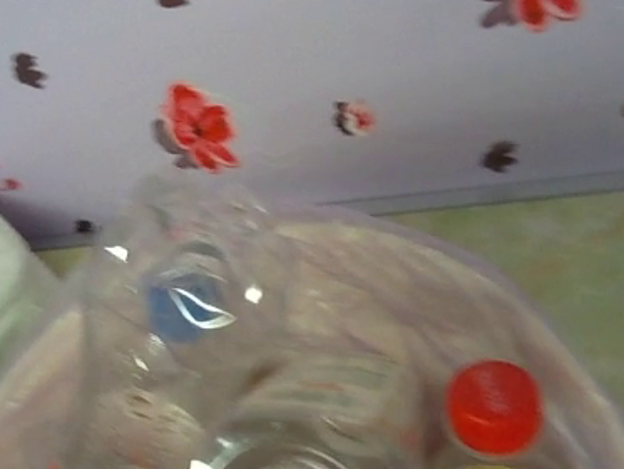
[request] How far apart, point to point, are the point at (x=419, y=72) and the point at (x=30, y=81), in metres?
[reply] About 0.370 metres
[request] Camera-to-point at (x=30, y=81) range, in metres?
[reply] About 0.617 metres
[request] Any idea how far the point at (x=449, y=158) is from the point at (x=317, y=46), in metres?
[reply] About 0.180 metres
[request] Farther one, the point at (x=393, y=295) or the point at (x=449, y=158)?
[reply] The point at (x=449, y=158)
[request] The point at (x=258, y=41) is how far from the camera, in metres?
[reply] About 0.569 metres
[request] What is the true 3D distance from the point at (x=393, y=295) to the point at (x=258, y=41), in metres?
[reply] About 0.360 metres
